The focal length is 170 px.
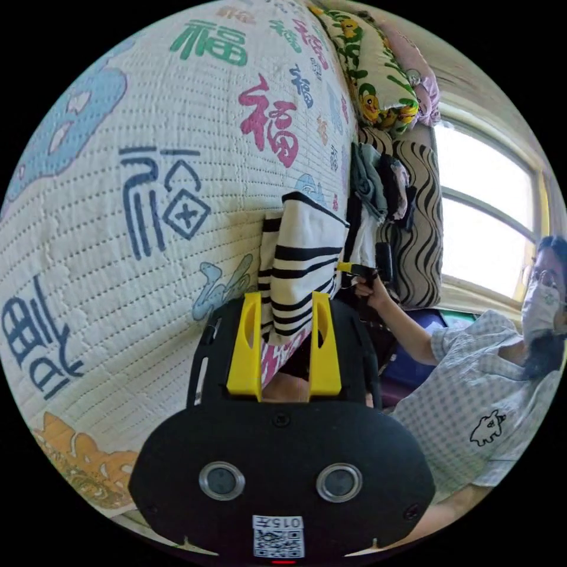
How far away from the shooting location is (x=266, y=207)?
16.4 cm

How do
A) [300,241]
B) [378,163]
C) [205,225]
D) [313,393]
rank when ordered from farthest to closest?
[378,163]
[300,241]
[205,225]
[313,393]

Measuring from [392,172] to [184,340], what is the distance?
87.9 centimetres

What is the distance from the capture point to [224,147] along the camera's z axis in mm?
99

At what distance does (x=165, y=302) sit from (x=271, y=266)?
0.108 m

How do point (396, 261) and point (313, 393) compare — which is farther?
point (396, 261)

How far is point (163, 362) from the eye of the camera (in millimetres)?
99

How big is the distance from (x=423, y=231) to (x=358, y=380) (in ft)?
3.555

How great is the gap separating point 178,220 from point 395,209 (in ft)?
2.556

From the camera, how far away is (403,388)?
31.03 inches

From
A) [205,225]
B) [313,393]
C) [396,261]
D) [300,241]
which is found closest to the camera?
[313,393]

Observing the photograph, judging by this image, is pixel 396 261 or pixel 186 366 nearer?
pixel 186 366

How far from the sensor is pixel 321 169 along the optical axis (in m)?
0.267

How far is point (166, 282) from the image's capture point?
0.093m

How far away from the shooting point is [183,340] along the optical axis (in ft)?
0.373

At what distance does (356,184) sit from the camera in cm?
55.2

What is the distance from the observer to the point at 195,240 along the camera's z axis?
107 mm

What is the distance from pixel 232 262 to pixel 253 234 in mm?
38

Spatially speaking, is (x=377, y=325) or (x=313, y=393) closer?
(x=313, y=393)

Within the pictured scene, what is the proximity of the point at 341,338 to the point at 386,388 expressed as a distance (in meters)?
1.121

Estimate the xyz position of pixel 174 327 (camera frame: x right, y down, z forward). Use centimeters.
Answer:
(-8.4, 2.9, 10.5)

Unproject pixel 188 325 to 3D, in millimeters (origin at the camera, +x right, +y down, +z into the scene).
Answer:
(-78, 29, 116)

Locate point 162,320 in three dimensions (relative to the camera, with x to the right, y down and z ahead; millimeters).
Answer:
(-87, 22, 95)
